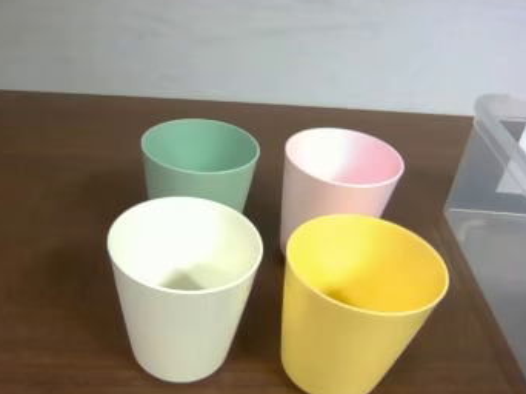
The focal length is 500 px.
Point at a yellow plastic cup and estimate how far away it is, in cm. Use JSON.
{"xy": [366, 273], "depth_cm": 28.7}
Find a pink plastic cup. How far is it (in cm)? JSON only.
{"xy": [343, 166], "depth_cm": 36.0}
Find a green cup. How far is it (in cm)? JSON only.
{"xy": [199, 151], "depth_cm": 36.6}
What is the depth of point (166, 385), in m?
0.288
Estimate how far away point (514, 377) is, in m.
0.300
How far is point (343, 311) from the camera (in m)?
0.222
